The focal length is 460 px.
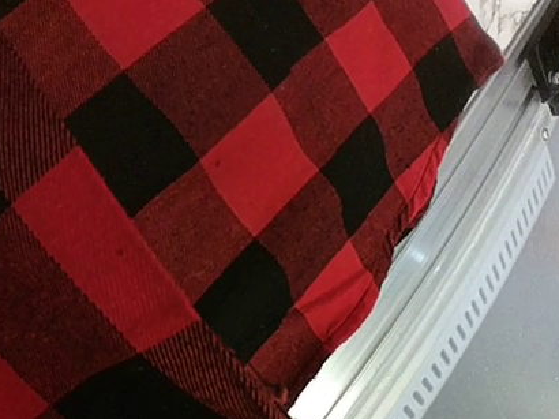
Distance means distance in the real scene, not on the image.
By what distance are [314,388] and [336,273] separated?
5.9 cm

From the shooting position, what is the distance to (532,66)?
0.301m

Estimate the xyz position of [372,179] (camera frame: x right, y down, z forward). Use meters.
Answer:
(0.043, -0.014, 0.207)

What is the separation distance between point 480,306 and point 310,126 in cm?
19.3

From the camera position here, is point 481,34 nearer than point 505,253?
Yes

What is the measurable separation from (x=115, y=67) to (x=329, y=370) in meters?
0.166

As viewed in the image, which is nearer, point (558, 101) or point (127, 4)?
point (127, 4)

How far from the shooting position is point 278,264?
18.1 centimetres

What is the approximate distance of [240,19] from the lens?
0.162 m

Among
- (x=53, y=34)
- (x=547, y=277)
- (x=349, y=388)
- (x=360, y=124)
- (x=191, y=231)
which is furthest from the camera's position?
(x=547, y=277)

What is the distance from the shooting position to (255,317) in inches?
6.91

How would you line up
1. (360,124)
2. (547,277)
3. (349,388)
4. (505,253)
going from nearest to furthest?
(360,124) < (349,388) < (505,253) < (547,277)

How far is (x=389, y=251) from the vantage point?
0.219 m

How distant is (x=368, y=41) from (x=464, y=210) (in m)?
0.126

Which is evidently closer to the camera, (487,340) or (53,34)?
(53,34)

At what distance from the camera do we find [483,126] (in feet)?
0.884

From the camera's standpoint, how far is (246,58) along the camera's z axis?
0.539 ft

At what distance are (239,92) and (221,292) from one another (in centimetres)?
7.4

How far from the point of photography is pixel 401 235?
0.226m

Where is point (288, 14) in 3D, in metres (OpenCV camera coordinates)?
(0.003, -0.078, 0.174)

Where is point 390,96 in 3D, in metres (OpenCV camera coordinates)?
(0.051, -0.053, 0.206)

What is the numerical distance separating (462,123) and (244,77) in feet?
0.495

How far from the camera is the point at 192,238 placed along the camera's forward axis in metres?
0.162
